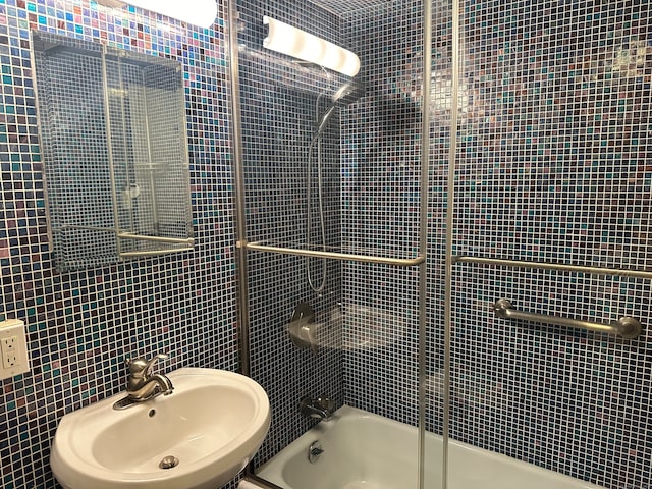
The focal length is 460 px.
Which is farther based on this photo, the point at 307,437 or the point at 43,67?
the point at 307,437

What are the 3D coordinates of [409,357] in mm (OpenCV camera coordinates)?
(291, 395, 1596)

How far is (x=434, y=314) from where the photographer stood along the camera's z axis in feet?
5.25

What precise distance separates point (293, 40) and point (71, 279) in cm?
107

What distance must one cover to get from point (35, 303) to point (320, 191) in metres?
0.97

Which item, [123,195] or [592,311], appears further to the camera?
[592,311]

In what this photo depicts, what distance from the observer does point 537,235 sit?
6.13 feet

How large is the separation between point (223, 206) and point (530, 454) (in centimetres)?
167

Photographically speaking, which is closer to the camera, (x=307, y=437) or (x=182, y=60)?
(x=182, y=60)

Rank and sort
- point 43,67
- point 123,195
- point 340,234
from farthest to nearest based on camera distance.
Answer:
point 340,234 > point 123,195 > point 43,67

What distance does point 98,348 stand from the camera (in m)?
1.34

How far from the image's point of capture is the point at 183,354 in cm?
159

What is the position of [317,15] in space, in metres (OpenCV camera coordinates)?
(-0.03, -0.80, 1.59)

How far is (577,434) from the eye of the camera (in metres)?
1.87

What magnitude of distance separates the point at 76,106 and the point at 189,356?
88 cm

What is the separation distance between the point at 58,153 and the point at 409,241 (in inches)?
40.8

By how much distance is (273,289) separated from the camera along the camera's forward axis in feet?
5.92

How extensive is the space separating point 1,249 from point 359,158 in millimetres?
1093

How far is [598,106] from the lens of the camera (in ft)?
5.59

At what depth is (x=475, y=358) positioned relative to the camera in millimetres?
2018

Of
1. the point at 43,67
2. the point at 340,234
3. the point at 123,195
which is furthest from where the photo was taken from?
the point at 340,234

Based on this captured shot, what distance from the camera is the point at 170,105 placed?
4.88 feet

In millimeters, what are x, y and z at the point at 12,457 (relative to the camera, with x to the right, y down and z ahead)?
(-796, 542, 1156)
